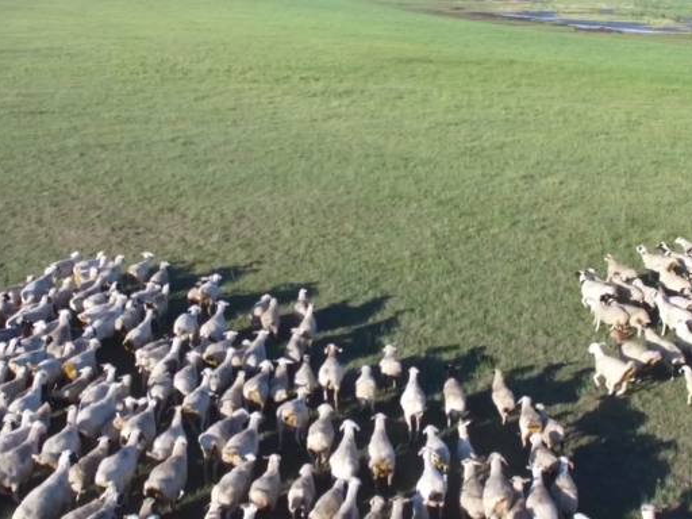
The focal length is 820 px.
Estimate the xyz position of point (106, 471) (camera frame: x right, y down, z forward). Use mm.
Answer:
(-3174, 2798, 10820)

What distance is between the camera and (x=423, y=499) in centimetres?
1082

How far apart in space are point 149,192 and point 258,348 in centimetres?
1133

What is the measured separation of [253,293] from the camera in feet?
58.2

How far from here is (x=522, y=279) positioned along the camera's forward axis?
18.7 metres

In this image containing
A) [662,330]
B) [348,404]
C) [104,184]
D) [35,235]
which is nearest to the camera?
[348,404]

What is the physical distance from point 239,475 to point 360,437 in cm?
246

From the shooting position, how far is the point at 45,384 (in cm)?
1316

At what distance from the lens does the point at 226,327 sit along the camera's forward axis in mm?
15725

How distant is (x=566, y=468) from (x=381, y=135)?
22560 millimetres

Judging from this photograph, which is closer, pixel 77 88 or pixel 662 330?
pixel 662 330

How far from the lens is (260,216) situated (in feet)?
73.4

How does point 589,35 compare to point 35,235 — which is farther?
point 589,35

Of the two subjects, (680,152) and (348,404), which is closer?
(348,404)

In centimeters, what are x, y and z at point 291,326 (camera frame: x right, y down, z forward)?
(-109, 133, 1639)

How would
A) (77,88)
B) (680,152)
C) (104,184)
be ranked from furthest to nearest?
(77,88) > (680,152) > (104,184)

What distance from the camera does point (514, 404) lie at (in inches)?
519

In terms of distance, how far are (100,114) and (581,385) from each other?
85.2ft

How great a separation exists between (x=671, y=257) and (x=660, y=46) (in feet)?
162

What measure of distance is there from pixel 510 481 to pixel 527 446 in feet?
5.52

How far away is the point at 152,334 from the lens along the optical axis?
15.3 m

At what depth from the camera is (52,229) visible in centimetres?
2096

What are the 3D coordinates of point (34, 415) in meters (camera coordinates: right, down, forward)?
(-4.60, 2.30, 12.05)
